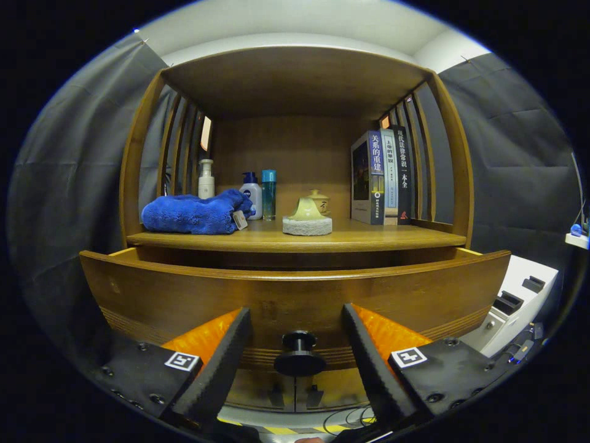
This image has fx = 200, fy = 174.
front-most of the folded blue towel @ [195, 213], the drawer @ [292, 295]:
drawer
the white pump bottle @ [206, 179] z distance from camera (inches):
19.7
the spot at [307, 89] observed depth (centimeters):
40.8
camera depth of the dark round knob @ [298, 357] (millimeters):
97
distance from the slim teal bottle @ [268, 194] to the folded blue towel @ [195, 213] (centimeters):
26.5
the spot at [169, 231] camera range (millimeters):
286
